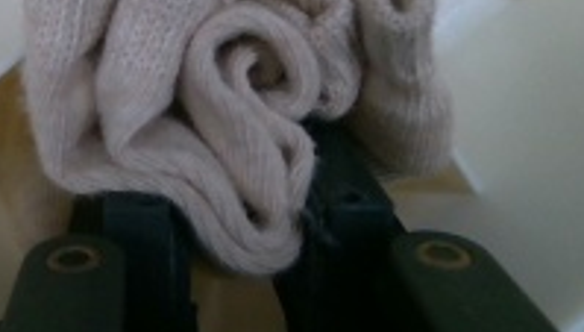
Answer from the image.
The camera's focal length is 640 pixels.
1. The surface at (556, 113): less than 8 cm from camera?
No
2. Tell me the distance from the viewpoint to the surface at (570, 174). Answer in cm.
10.0 cm
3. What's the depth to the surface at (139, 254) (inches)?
2.8 in
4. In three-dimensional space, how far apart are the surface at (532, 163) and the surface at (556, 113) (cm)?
1.2 cm
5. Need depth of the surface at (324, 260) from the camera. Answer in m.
0.075 m
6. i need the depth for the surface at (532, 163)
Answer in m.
0.107 m
